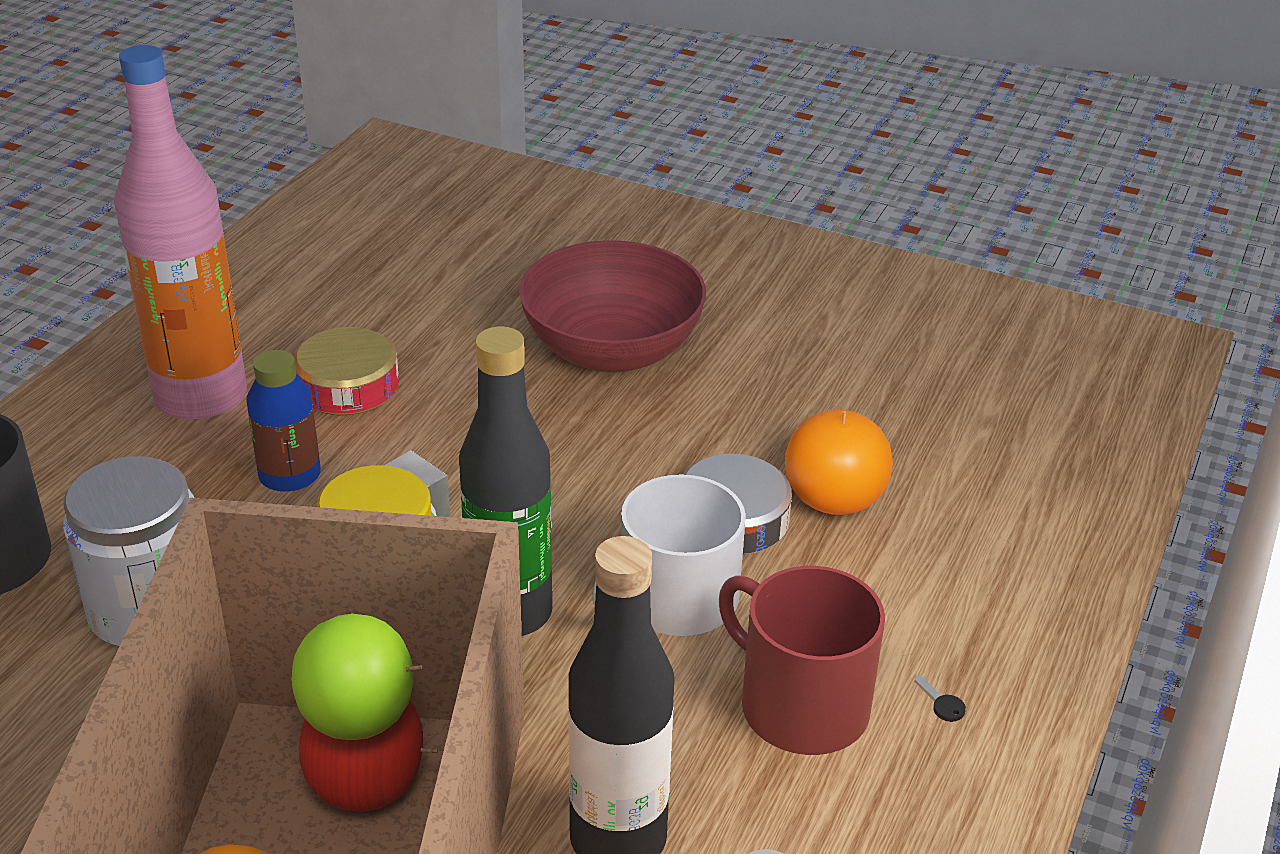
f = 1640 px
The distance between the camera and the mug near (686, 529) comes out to 4 feet.
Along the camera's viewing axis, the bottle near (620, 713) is 3 feet out.
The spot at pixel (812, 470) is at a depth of 4 feet.
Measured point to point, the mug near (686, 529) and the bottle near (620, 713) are 1 foot apart.
